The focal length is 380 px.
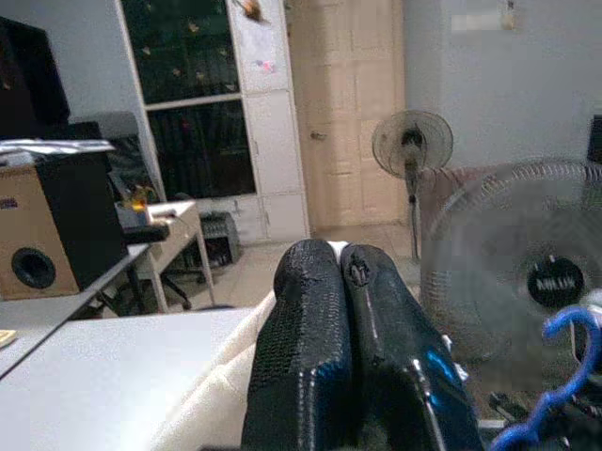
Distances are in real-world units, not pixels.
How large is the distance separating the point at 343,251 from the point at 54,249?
42.12 inches

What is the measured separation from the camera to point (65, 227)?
962mm

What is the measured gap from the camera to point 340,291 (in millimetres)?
71

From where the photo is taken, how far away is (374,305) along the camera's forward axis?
0.067 metres

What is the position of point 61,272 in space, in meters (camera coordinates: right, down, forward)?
(-0.607, 0.111, 0.970)

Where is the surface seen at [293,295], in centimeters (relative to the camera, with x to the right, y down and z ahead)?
(-0.1, 1.2, 6.9)

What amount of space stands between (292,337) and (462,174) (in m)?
1.102

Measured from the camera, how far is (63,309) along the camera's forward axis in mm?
922

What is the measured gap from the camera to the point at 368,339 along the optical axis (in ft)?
0.204

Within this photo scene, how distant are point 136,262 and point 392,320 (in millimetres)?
1385

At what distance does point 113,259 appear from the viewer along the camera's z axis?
1132 millimetres

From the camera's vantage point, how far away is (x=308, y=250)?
8.4 cm

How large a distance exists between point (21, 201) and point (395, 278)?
3.598ft

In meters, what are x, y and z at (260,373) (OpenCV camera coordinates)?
(-0.006, 0.023, 0.061)

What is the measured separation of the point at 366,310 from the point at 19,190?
3.586 ft

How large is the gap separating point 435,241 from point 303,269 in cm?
80.1

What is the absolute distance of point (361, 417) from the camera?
6.3cm

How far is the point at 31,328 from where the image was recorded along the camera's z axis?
85.4cm
